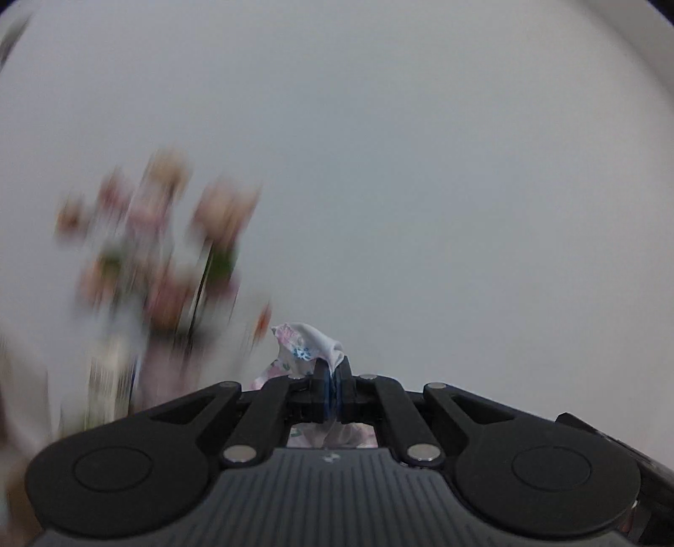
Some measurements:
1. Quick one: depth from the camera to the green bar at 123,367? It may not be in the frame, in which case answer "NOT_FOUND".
NOT_FOUND
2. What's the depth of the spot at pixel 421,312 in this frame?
roughly 60.8 centimetres
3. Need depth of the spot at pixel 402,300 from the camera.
roughly 60.7 centimetres
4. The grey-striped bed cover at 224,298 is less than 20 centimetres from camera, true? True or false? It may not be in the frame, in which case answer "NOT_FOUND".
NOT_FOUND
